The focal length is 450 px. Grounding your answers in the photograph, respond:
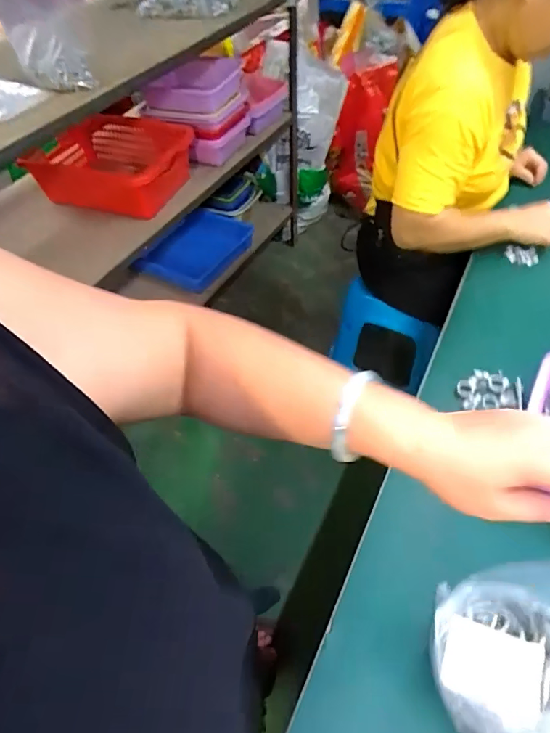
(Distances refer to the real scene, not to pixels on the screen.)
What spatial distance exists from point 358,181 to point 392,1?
35.29 inches

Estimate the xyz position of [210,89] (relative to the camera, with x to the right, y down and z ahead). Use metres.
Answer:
(-0.175, -0.755, 1.234)

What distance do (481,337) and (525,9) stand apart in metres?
0.569

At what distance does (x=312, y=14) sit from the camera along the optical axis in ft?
4.872

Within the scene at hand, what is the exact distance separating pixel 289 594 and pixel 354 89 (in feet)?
5.538

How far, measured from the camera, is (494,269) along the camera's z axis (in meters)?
0.905

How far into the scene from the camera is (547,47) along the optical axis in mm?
791

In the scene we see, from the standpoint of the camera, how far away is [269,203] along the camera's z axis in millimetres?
1876

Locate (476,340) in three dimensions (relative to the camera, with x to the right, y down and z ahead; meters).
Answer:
(0.437, -0.056, 0.982)

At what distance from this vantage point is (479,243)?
86.1 cm

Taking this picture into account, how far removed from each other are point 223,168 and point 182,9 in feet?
1.316

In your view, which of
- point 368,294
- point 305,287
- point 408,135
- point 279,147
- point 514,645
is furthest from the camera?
point 305,287

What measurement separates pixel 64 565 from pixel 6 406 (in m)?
0.067

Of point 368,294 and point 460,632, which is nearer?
point 460,632

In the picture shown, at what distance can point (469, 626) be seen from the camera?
424mm

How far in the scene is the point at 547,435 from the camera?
287 millimetres

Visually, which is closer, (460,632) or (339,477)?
(460,632)

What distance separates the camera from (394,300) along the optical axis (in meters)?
1.193

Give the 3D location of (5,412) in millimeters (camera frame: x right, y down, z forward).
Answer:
(-108, 18, 182)

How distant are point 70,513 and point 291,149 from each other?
68.63 inches

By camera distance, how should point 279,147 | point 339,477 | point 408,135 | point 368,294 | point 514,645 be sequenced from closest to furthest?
point 514,645, point 408,135, point 368,294, point 339,477, point 279,147

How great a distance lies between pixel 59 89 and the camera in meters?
0.931

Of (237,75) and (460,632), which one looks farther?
(237,75)
